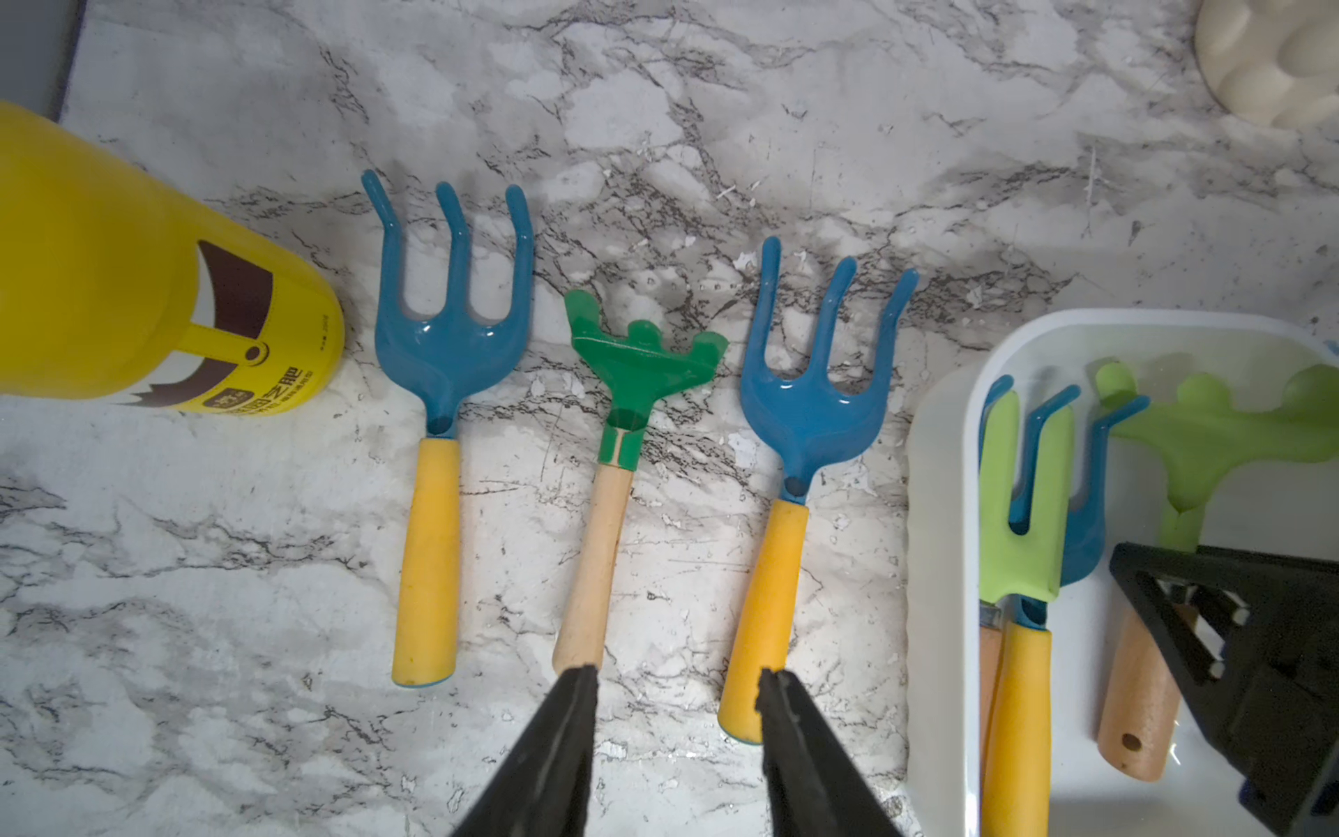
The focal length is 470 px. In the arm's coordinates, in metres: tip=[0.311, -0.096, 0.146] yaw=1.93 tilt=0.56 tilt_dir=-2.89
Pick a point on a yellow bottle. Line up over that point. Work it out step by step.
Yellow bottle: pixel (155, 306)
Spot straight below the gripper: (656, 559)
Gap right in the image ≈ -0.150 m
Gap up in the image ≈ 0.089 m
Image right, in the arm's axes = (cos(yaw), sin(yaw)) = (cos(1.93), sin(1.93)) = (-0.352, 0.936)
Image up, in the arm's axes = (-sin(yaw), cos(yaw)) = (-0.936, -0.352)
Move = gap right * image right + gap up * image up = -0.150 * (-0.352, 0.936) + 0.089 * (-0.936, -0.352) = (-0.031, -0.172) m
Target = tip + move = (0.311, -0.096) + (-0.031, -0.172) = (0.280, -0.268) m
Distance to move = sqrt((-0.031)^2 + (-0.172)^2) = 0.175 m
Lined up before the move (within 0.02 m)? 0.175 >= 0.02, so no
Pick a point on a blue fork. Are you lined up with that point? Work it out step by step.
Blue fork: pixel (820, 425)
Spot straight below the gripper: (656, 559)
Gap right in the image ≈ 0.078 m
Gap up in the image ≈ 0.060 m
Image right, in the arm's axes = (cos(yaw), sin(yaw)) = (cos(1.93), sin(1.93)) = (-0.352, 0.936)
Image up, in the arm's axes = (-sin(yaw), cos(yaw)) = (-0.936, -0.352)
Move = gap right * image right + gap up * image up = 0.078 * (-0.352, 0.936) + 0.060 * (-0.936, -0.352) = (-0.084, 0.052) m
Target = tip + move = (0.311, -0.096) + (-0.084, 0.052) = (0.227, -0.044) m
Distance to move = sqrt((-0.084)^2 + 0.052^2) = 0.099 m
Lined up (within 0.02 m)? 0.099 >= 0.02, so no
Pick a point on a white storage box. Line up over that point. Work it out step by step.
White storage box: pixel (1057, 353)
Spot straight below the gripper: (656, 559)
Gap right in the image ≈ 0.162 m
Gap up in the image ≈ 0.085 m
Image right, in the arm's axes = (cos(yaw), sin(yaw)) = (cos(1.93), sin(1.93)) = (-0.352, 0.936)
Image up, in the arm's axes = (-sin(yaw), cos(yaw)) = (-0.936, -0.352)
Move = gap right * image right + gap up * image up = 0.162 * (-0.352, 0.936) + 0.085 * (-0.936, -0.352) = (-0.137, 0.122) m
Target = tip + move = (0.311, -0.096) + (-0.137, 0.122) = (0.174, 0.026) m
Distance to move = sqrt((-0.137)^2 + 0.122^2) = 0.183 m
Lined up before the move (within 0.02 m)? 0.183 >= 0.02, so no
